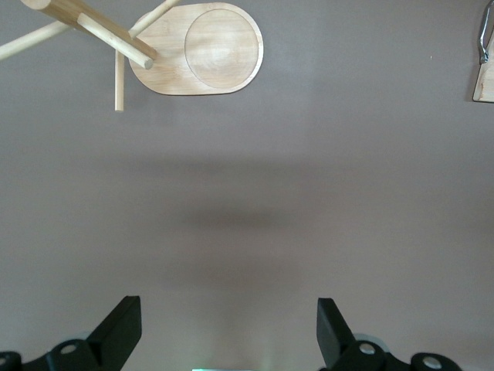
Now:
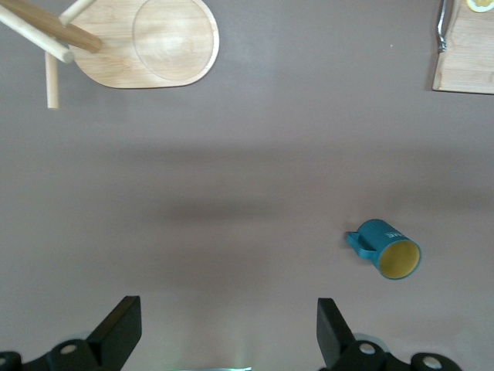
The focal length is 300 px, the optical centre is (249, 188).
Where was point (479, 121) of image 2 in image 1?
out of view
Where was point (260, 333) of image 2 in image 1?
[289, 337]
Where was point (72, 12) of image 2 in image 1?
[140, 27]
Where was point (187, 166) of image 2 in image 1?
[228, 169]
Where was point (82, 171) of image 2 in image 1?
[131, 170]
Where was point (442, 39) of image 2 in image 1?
[484, 50]
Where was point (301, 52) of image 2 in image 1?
[341, 63]
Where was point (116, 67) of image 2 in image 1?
[168, 76]
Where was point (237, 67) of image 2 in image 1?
[279, 77]
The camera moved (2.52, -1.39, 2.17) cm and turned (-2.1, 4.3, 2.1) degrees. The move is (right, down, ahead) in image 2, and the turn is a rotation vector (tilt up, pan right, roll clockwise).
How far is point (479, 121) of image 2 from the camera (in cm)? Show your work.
Match in image 1: out of view, so can't triangulate
Estimated depth ≈ 55.2 cm
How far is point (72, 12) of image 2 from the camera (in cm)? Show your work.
Match in image 1: (140, 27)
Lens distortion: small
Without the rotation = (140, 27) rotated by (2.1, -4.3, -2.1) degrees = (105, 12)
Parallax in x = 105 - 72 = 33 px
Pixels from centre = 105 - 249 = -144 px
Depth = (focal length × move right - pixels from centre × move ahead) / parallax = (300 × 2.52 - (-144) × 2.17) / 33 = (756 - (-312.48)) / 33 = 1068.48 / 33 = 32.4 cm
